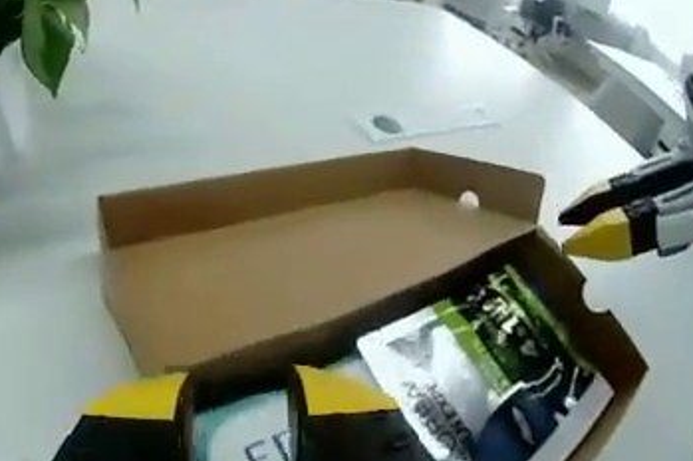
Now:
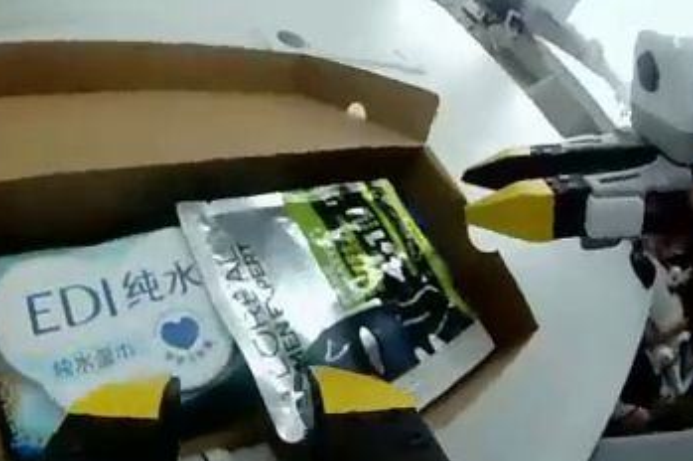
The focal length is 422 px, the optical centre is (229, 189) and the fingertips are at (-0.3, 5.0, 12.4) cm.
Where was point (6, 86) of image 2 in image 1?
[148, 232]
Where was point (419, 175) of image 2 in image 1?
[537, 255]
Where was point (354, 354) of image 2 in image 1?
[509, 431]
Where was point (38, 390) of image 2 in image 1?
out of view
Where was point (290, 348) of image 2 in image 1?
[465, 441]
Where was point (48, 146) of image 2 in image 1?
[221, 296]
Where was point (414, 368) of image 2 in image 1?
[554, 431]
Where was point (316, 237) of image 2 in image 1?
[467, 338]
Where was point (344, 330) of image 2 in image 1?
[501, 414]
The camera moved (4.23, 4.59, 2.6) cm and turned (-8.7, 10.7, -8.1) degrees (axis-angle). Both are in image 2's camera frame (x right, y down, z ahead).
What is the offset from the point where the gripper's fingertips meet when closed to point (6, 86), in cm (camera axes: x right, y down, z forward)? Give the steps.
Same point in image 1: (148, 232)
Lens distortion: too large to triangulate
Depth ≈ 26.7 cm
Right of the camera ≈ -16.0 cm
Down from the camera ≈ -7.4 cm
From the fingertips = (right, down, depth) − fingertips = (-16.0, -7.4, 26.7) − (-0.3, 5.0, 12.4) = (-15.7, -12.4, 14.3) cm
Between the fingers? no
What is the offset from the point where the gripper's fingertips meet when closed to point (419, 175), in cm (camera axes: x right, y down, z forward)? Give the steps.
Same point in image 1: (537, 255)
Lens distortion: too large to triangulate
Depth ≈ 27.6 cm
Right of the camera ≈ 13.4 cm
Down from the camera ≈ -1.0 cm
From the fingertips = (right, down, depth) − fingertips = (13.4, -1.0, 27.6) − (-0.3, 5.0, 12.4) = (13.7, -6.0, 15.2) cm
Between the fingers? no
